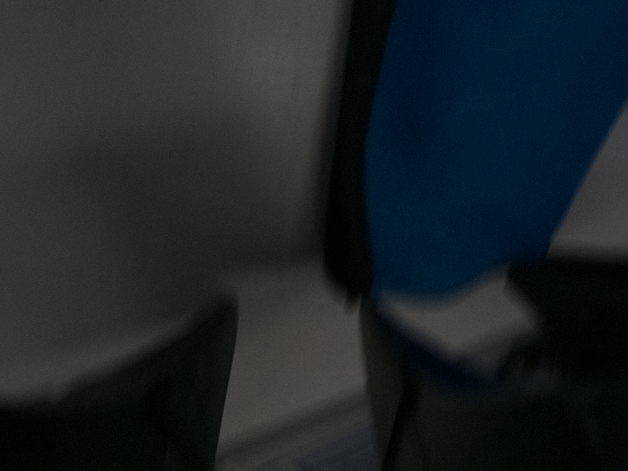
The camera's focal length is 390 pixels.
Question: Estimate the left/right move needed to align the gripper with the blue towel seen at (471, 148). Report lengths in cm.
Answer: 6.9 cm right.

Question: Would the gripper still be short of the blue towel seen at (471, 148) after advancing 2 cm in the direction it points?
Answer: Yes.

